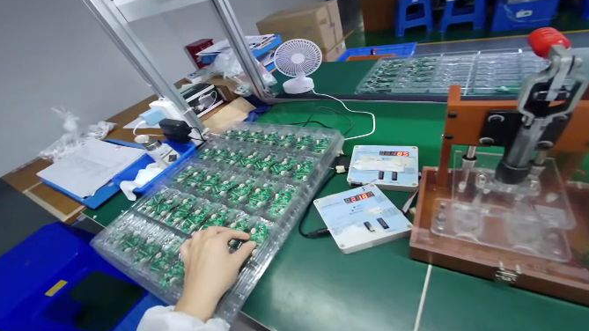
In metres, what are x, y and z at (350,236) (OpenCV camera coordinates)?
(0.082, 0.138, 0.460)

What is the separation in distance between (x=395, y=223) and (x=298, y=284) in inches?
7.38

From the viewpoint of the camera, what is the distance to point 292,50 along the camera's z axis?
0.824m

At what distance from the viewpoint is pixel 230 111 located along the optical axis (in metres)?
0.955

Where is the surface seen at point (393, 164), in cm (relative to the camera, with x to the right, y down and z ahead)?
(18.2, -0.7, 55.1)

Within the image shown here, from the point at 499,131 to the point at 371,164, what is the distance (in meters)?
0.274

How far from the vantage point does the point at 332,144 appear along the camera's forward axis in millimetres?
617

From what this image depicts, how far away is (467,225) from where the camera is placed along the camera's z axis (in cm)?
39.2

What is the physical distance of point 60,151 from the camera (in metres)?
0.948

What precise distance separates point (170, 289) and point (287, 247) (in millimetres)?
194

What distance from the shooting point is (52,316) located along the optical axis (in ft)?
3.050

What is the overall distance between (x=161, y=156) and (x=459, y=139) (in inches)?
24.08

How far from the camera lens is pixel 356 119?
743mm

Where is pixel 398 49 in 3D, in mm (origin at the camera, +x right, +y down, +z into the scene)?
(853, -1282, 2225)

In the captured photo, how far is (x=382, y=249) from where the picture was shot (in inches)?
18.35

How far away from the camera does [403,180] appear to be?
52.4cm

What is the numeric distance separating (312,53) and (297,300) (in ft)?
2.720

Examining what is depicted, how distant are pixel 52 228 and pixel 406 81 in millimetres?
1444
